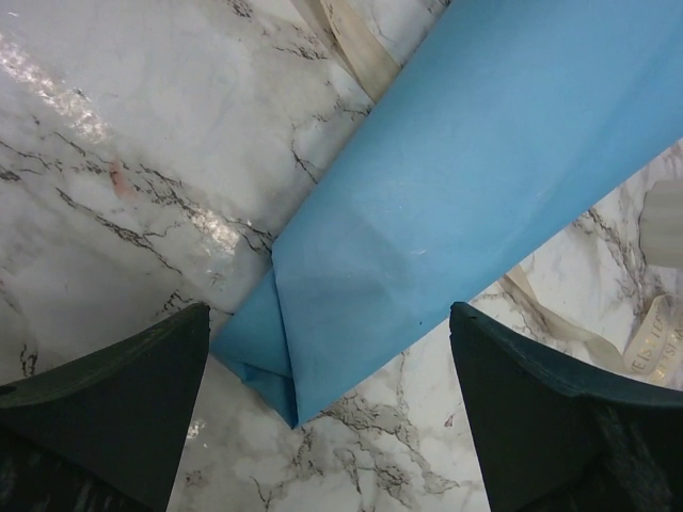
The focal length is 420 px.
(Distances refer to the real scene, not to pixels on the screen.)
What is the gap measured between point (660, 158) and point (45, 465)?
0.487m

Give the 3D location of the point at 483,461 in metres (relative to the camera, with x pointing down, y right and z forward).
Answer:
(0.056, 0.038, 0.114)

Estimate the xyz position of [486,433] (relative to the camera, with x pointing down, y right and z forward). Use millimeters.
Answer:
(47, 38, 112)

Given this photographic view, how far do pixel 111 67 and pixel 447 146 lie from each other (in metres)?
0.124

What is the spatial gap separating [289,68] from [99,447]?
0.150 m

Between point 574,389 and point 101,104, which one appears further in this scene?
point 101,104

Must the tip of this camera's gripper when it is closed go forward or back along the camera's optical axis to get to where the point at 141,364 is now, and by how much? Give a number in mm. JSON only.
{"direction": "back", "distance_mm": 50}

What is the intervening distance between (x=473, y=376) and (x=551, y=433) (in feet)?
0.150

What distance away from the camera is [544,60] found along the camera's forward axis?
0.570ft

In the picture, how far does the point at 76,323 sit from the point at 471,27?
0.628 ft

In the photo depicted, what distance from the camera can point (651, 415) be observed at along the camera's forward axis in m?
0.051

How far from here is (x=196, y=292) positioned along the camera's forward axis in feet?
0.531

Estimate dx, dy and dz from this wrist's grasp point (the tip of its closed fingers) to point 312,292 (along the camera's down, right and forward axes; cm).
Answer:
(-0.7, -0.6, 0.8)

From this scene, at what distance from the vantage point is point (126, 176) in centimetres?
14.4

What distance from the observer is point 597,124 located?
0.188m

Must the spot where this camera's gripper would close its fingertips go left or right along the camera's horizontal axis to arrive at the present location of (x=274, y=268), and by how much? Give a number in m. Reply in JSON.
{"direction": "left", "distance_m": 0.020}

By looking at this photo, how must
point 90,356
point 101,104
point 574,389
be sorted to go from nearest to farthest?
point 574,389, point 90,356, point 101,104

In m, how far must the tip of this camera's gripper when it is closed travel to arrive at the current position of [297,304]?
0.013

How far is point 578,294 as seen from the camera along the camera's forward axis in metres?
0.327

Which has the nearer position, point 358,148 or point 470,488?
point 358,148

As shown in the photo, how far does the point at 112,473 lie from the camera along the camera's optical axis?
0.286 feet

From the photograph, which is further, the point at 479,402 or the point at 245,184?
the point at 245,184

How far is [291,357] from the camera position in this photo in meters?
0.158

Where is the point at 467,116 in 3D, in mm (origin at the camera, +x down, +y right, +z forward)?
(-57, 50, 168)

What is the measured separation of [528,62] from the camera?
172mm

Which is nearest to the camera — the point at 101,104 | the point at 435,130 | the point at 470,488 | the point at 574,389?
the point at 574,389

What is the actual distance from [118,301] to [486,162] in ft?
0.493
